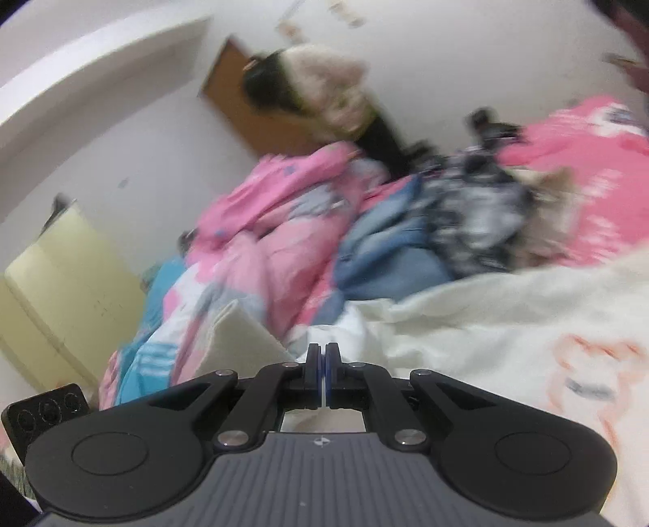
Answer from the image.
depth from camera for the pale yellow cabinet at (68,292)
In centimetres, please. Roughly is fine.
129

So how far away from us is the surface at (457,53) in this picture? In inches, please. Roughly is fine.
46

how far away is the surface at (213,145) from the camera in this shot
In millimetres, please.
2469

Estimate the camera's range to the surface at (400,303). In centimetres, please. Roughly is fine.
40

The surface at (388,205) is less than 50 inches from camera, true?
Yes

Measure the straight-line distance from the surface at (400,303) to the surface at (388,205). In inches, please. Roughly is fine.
8

